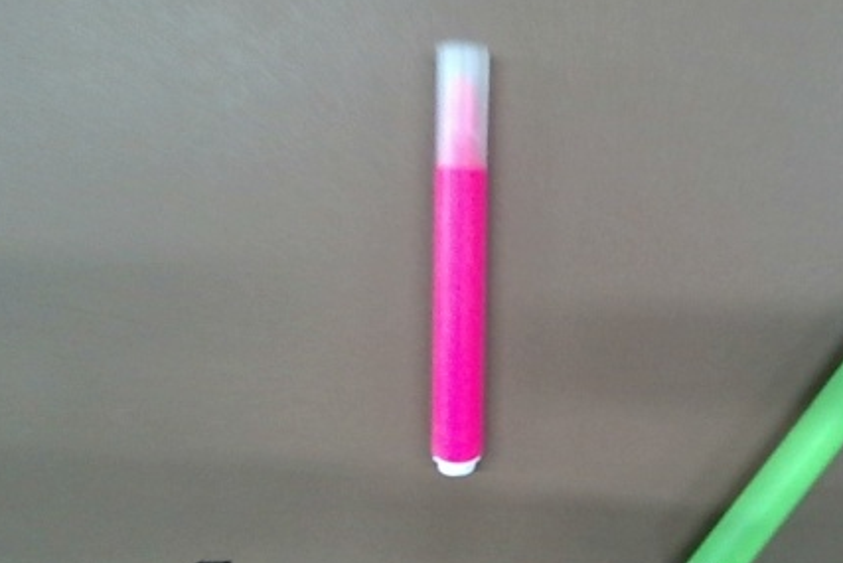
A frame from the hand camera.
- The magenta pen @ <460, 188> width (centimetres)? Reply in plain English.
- The magenta pen @ <460, 188> is approximately 1.6 centimetres in width.
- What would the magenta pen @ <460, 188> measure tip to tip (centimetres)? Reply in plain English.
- The estimate for the length of the magenta pen @ <460, 188> is 13.7 centimetres.
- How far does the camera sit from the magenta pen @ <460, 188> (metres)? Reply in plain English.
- The camera sees the magenta pen @ <460, 188> at a depth of 0.236 metres.
